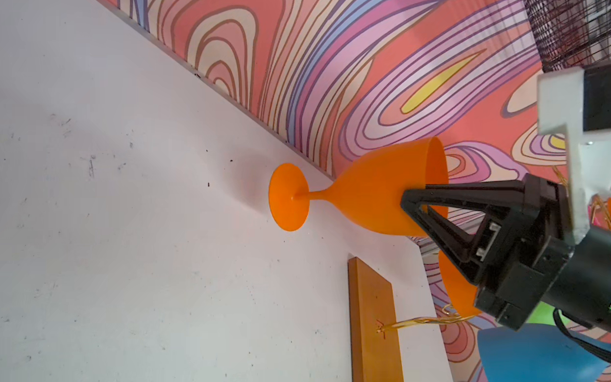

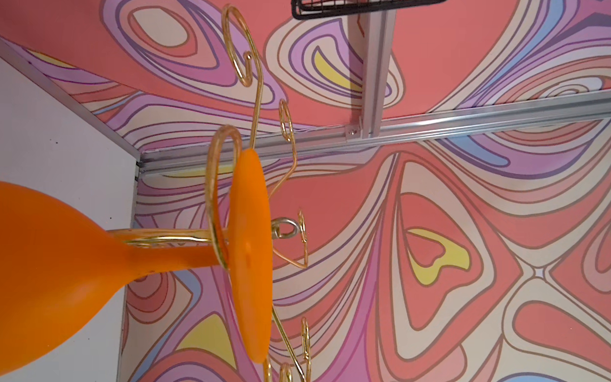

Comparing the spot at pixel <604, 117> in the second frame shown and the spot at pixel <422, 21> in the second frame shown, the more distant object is the spot at pixel <604, 117> in the second frame shown.
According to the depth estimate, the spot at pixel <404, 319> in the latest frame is 51.9 centimetres from the camera.
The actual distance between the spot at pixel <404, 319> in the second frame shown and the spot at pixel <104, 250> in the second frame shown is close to 49.3 centimetres.
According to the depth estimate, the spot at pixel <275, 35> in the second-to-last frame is 49.7 centimetres from the camera.
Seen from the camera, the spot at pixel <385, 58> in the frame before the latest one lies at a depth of 54.1 centimetres.
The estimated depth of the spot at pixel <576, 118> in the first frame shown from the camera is 18.4 centimetres.
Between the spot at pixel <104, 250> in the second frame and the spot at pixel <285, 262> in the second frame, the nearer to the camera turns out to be the spot at pixel <104, 250> in the second frame.
